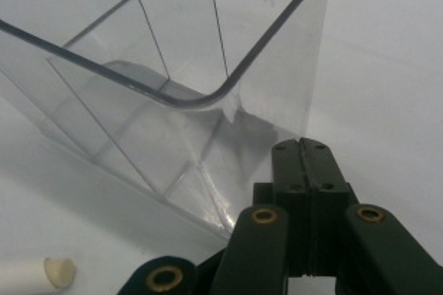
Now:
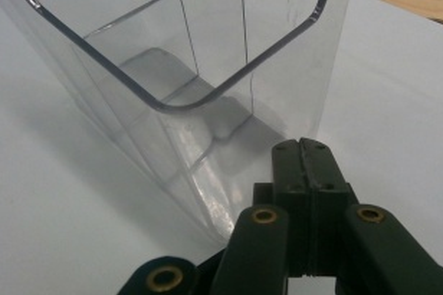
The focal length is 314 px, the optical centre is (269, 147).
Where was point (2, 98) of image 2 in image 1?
out of view
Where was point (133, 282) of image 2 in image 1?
on the gripper
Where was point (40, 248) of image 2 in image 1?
out of view
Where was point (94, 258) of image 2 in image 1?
out of view
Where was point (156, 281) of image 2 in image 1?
on the gripper
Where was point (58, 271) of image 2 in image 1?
out of view
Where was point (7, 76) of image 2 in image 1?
out of view
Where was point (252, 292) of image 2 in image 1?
on the gripper
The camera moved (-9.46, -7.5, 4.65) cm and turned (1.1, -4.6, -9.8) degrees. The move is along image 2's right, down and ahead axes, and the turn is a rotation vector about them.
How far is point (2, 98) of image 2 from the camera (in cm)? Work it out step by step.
In image 1: out of view, so can't triangulate
Depth by eye: about 17.4 cm
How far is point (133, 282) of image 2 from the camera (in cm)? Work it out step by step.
In image 1: it moves with the camera, so can't triangulate
Depth by eye: about 5.5 cm
